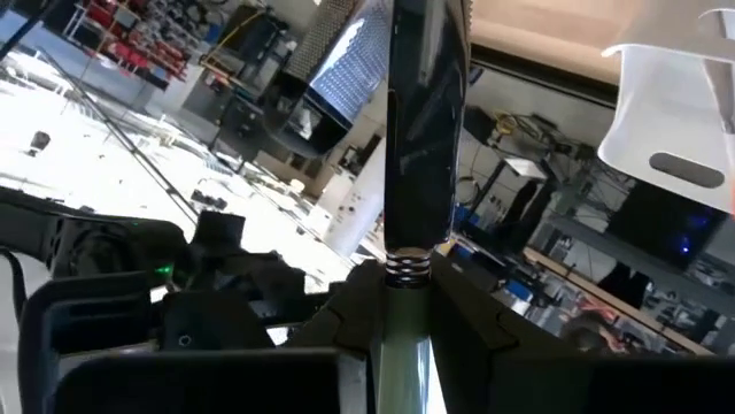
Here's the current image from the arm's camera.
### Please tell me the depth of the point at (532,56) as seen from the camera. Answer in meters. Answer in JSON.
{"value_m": 0.435}

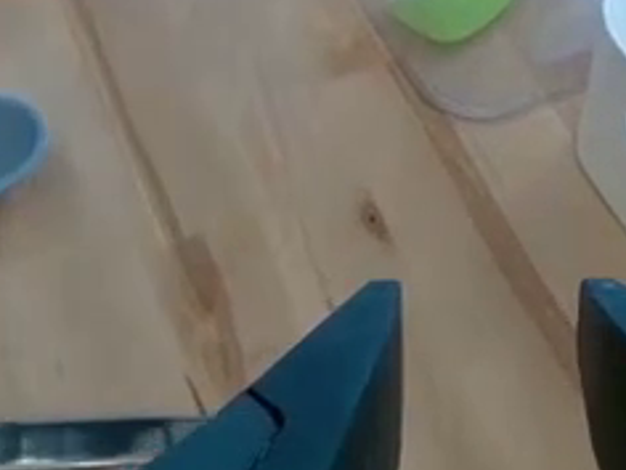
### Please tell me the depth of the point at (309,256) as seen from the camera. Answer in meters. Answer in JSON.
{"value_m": 0.326}

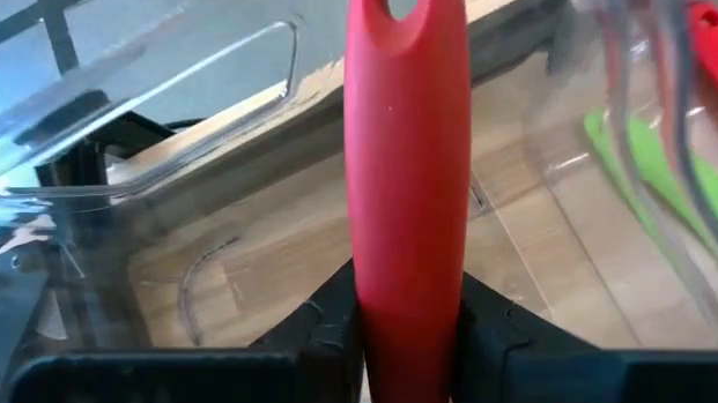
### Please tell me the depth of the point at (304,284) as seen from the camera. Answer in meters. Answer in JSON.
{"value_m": 0.167}

